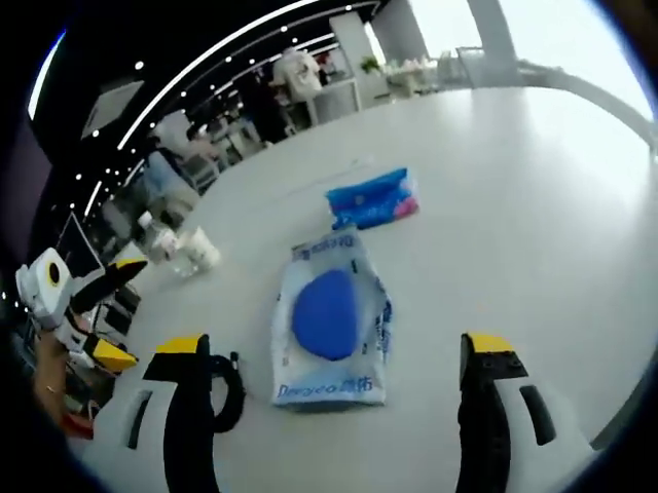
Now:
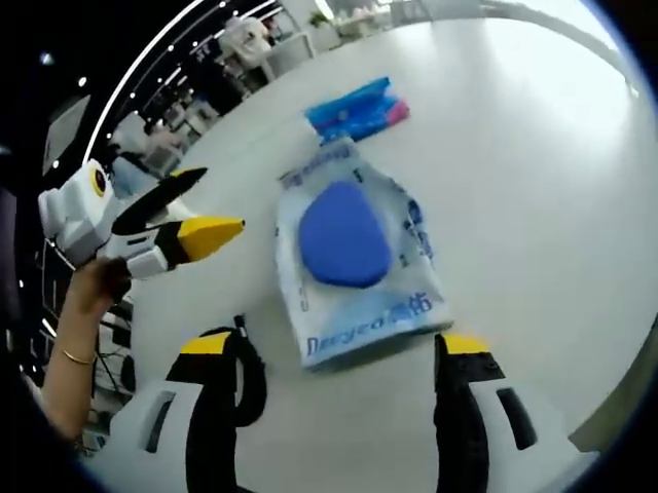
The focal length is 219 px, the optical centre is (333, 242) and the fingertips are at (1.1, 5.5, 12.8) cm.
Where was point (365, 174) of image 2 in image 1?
[360, 266]
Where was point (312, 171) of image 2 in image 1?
[319, 250]
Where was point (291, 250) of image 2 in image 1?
[285, 316]
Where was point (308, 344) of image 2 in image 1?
[280, 389]
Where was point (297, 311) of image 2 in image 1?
[278, 364]
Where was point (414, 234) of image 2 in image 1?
[379, 331]
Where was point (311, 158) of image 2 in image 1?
[321, 239]
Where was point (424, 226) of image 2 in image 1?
[390, 325]
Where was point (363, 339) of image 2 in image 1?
[317, 396]
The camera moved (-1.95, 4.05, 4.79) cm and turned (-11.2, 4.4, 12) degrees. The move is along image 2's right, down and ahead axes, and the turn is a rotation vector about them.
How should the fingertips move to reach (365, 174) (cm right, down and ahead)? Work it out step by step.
Match in image 1: (360, 266)
Lens distortion: too large to triangulate
Estimated depth ~ 20.4 cm
Right of the camera ~ 3.1 cm
Down from the camera ~ -6.7 cm
From the fingertips = (right, down, depth) - fingertips = (3.1, -6.7, 20.4) - (1.1, 5.5, 12.8) = (2.0, -12.2, 7.6) cm
Between the fingers? no
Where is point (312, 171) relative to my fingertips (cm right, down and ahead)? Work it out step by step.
Match in image 1: (319, 250)
Lens distortion: too large to triangulate
Estimated depth ~ 23.2 cm
Right of the camera ~ -2.4 cm
Down from the camera ~ -7.9 cm
From the fingertips = (right, down, depth) - fingertips = (-2.4, -7.9, 23.2) - (1.1, 5.5, 12.8) = (-3.5, -13.4, 10.4) cm
Between the fingers? no
